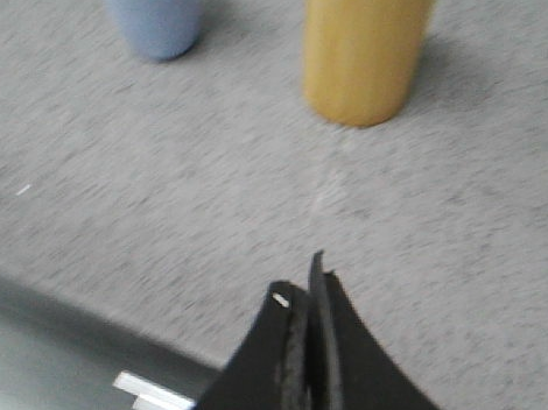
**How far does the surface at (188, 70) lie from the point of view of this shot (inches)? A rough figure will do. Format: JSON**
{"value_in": 17}

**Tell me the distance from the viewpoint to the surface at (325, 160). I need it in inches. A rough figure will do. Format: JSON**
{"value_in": 15}

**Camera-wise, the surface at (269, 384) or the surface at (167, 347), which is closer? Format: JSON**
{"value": "surface at (269, 384)"}

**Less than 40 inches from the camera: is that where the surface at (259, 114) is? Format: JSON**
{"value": true}

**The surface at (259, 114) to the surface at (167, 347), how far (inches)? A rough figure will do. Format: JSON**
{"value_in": 7}

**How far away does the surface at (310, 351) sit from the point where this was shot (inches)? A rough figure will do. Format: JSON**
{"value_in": 4}

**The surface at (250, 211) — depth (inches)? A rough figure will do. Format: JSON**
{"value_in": 14}

